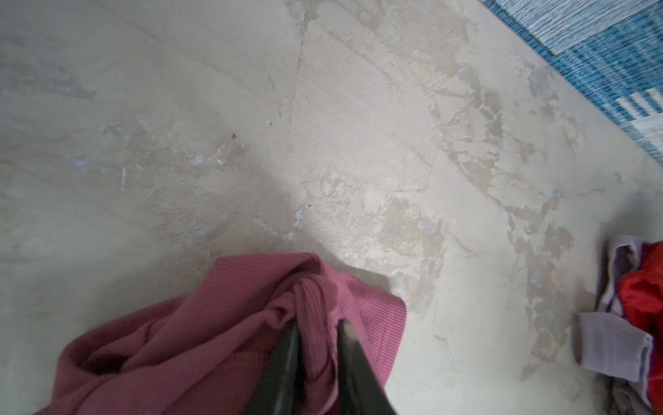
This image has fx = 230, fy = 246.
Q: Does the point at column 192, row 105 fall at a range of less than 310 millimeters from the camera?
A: Yep
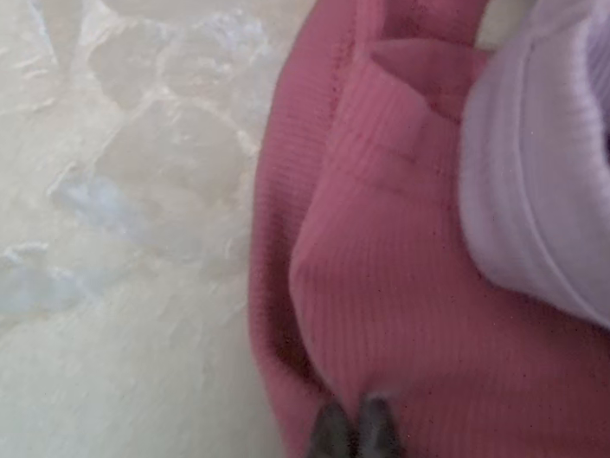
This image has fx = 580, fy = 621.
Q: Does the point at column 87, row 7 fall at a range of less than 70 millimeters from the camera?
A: Nope
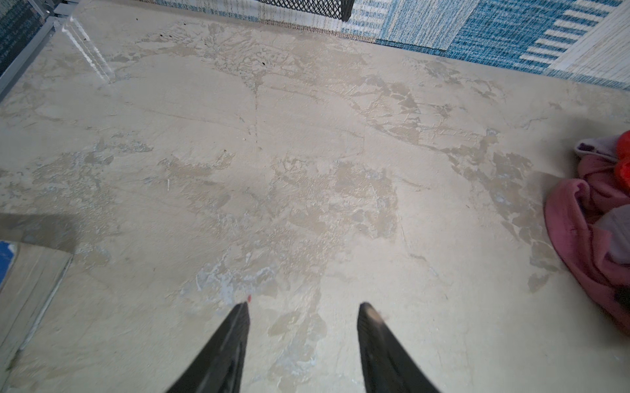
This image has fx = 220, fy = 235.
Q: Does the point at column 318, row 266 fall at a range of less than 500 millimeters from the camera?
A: Yep
